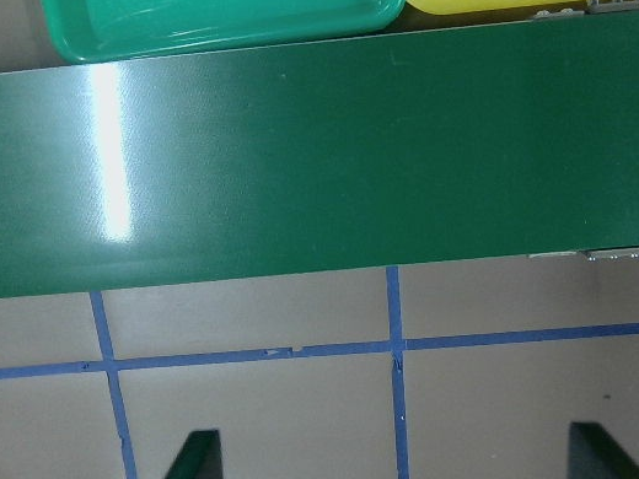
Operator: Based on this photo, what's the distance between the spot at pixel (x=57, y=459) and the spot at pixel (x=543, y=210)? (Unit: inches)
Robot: About 18.6 in.
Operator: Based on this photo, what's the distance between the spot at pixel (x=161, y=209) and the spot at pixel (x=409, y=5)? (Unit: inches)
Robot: About 8.8 in.
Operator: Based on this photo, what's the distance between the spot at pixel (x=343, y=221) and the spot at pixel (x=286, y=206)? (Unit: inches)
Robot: About 1.5 in.
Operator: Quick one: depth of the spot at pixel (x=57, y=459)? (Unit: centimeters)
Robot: It's roughly 53.2 cm from the lens.
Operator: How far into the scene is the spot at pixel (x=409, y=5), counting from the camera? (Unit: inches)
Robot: The depth is 15.8 in.
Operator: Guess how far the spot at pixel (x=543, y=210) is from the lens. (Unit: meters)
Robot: Around 0.369 m.
